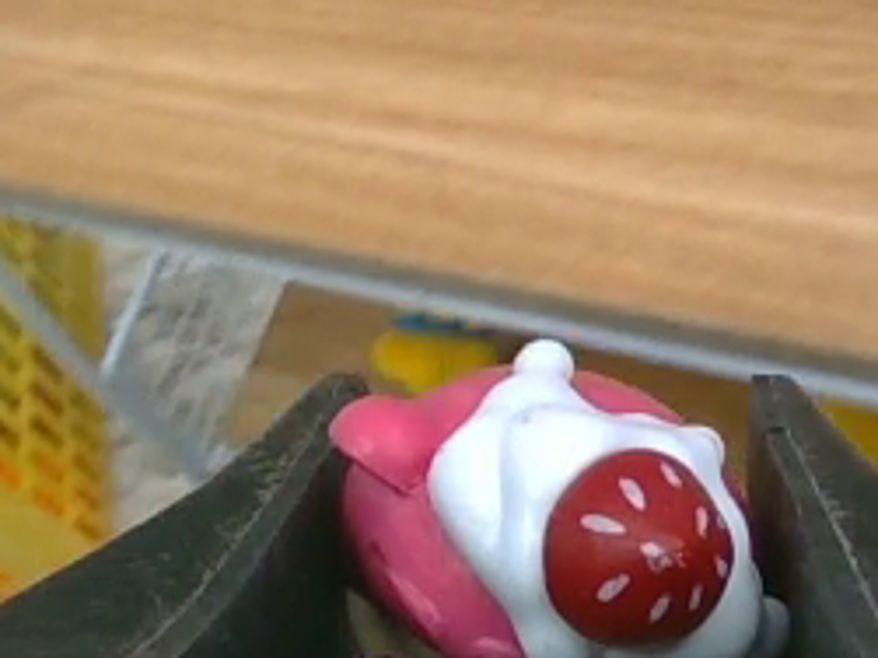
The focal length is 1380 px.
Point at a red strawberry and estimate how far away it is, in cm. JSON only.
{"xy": [634, 530], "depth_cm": 11.3}
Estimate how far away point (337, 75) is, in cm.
21.8
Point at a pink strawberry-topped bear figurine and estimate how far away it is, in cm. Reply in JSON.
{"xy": [564, 621], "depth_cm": 11.5}
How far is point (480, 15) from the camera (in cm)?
22.2
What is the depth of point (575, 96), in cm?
21.3
